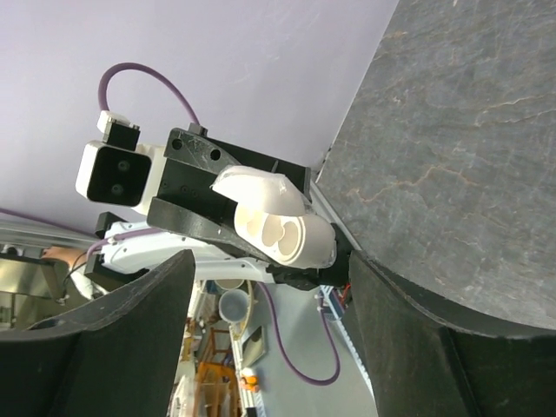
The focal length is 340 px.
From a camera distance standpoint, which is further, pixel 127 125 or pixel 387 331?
pixel 127 125

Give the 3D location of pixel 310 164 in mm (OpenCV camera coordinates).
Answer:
(82, -107, 818)

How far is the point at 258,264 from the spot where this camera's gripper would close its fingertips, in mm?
353

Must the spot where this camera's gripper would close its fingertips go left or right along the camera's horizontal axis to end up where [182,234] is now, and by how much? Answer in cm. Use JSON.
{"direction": "left", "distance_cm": 6.1}

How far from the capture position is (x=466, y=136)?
41.9 centimetres

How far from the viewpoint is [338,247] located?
0.60 metres

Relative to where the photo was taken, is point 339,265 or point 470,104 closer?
point 470,104

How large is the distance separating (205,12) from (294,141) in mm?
312

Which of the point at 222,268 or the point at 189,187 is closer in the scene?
the point at 189,187

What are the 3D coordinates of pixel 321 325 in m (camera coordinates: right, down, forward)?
(0.083, 0.213, 0.623)

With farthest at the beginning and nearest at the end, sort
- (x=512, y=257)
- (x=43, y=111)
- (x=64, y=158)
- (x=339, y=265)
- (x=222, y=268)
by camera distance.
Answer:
1. (x=64, y=158)
2. (x=43, y=111)
3. (x=339, y=265)
4. (x=222, y=268)
5. (x=512, y=257)

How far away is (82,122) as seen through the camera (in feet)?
2.12

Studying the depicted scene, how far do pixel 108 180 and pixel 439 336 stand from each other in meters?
0.23

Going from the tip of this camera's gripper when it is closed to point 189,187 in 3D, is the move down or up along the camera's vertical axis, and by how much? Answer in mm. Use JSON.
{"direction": "up", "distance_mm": 37}

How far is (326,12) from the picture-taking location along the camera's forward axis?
0.65 metres

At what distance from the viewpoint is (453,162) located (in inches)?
16.86

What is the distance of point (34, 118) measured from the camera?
0.62 meters

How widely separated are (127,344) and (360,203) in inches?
21.48

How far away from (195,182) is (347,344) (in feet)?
1.37

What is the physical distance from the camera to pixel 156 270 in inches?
4.58

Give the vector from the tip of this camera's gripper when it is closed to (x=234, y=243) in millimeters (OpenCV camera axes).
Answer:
(-22, -1, 46)

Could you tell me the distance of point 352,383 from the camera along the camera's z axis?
0.52 m

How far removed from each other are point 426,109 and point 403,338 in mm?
478

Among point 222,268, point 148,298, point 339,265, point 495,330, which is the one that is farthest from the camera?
point 339,265

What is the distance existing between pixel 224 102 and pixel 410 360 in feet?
2.23

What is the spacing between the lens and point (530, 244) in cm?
32.8

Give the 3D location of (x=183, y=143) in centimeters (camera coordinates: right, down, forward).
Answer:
(-6.3, -4.4, 23.0)
